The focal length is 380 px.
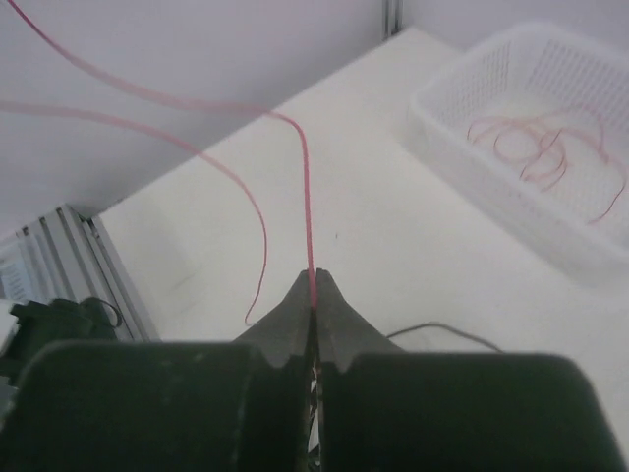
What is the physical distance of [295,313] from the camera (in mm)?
100

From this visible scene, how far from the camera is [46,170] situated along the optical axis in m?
0.594

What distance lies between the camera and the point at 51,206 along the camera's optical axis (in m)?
0.639

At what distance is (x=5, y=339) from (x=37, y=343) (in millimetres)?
25

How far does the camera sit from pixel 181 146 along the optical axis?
71.4cm

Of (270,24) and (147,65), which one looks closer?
(147,65)

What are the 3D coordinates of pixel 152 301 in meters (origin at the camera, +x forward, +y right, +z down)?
(0.524, -0.227, 0.089)

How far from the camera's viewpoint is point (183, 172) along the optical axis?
2.128ft

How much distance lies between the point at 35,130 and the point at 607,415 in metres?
0.798

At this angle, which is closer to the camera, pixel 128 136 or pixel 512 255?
pixel 512 255

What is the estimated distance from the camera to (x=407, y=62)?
0.731 m

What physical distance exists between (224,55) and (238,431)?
0.709 m

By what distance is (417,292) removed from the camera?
48.0 cm

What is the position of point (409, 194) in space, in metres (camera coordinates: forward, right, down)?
(0.563, 0.137, -0.063)

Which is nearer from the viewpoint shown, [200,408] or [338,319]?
[200,408]

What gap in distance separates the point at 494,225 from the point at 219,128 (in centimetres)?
52.4

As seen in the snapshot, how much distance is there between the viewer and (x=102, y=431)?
1.13 inches
